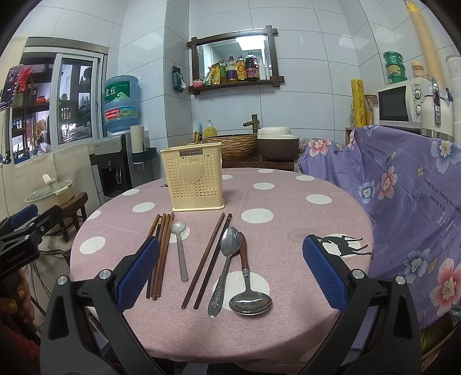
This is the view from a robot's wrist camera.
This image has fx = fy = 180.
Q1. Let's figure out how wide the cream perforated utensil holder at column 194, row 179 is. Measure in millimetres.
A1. about 132 millimetres

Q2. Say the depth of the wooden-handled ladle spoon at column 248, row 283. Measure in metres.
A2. about 0.203 metres

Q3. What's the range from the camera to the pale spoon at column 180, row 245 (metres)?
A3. about 0.289 metres

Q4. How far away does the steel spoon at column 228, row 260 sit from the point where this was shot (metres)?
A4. about 0.246 metres

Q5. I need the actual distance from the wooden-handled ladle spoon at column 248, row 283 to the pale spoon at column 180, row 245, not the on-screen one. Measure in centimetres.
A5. about 14.1 centimetres

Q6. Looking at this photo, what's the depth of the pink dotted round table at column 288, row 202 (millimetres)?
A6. about 433 millimetres

